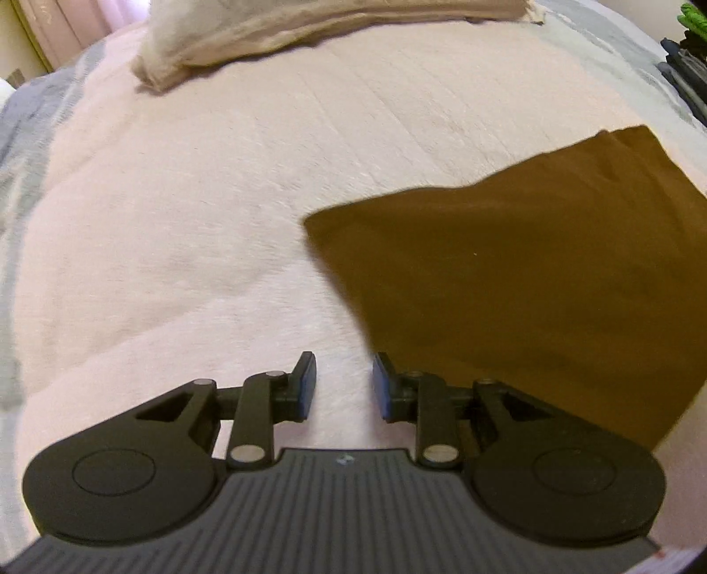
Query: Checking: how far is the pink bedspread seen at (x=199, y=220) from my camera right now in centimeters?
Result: 27.2 cm
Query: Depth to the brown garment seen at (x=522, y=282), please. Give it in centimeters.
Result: 20.5 cm
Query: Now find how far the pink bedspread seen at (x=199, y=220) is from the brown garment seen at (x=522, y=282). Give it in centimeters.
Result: 26.9 cm
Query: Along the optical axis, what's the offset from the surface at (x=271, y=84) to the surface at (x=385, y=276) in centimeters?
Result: -14.8 cm
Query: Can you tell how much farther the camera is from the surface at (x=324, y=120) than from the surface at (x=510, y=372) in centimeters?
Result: 13.8 cm
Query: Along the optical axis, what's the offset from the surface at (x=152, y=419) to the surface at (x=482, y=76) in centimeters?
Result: 26.9 cm
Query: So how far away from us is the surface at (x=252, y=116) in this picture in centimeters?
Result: 33.4 cm
